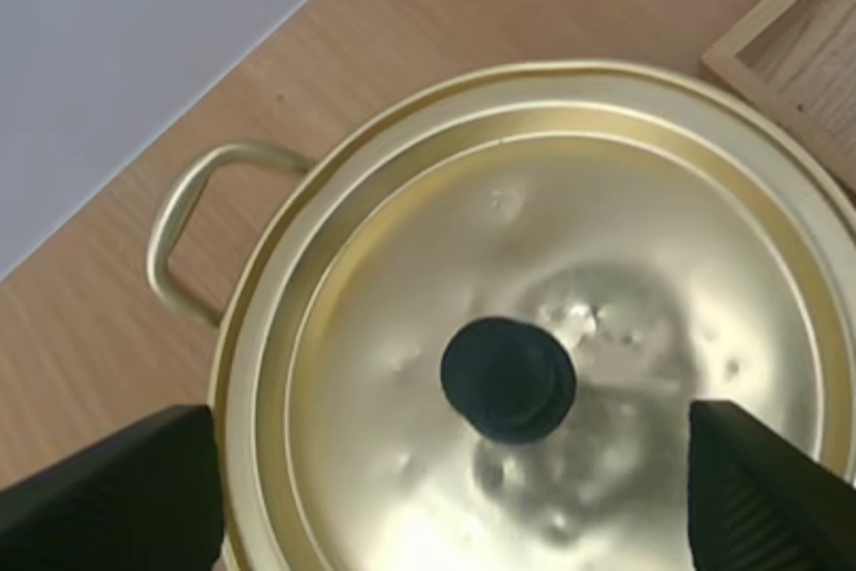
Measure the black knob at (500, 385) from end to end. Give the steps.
Physical span ~ 2.5 cm
Edge pixels: (468, 418), (551, 335)
Apparent span = sqrt((551 - 468)**2 + (418 - 335)**2) = 117 px
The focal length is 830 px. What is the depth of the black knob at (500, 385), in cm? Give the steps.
Distance from the camera = focal length * physical span / apparent span = 830 * 2.5 / 117 = 17.7 cm
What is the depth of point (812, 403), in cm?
18.4
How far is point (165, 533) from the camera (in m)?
0.099
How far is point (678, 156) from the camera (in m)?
0.211
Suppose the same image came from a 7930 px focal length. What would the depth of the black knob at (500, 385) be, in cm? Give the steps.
Distance from the camera = focal length * physical span / apparent span = 7930 * 2.5 / 117 = 169.4 cm
